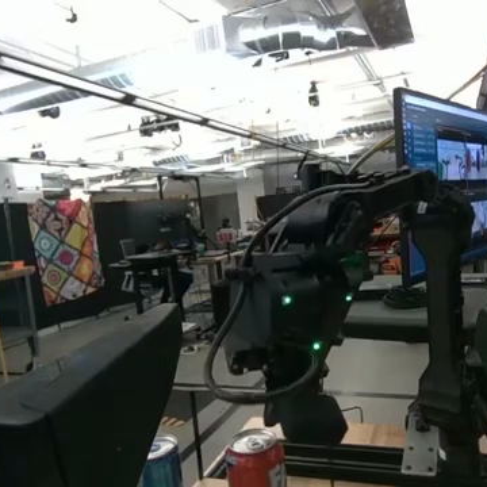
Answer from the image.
Prompt: Relative to the claw's center line in the wrist camera, how far up or down is the blue can, in cm?
Response: 31.3 cm down in the wrist view.

Prompt: left or right to line up w/ the blue can?
Response: Left, no doubt.

Prompt: What's the distance to the blue can from the camera position, in cm?
Response: The depth is 45.2 cm.

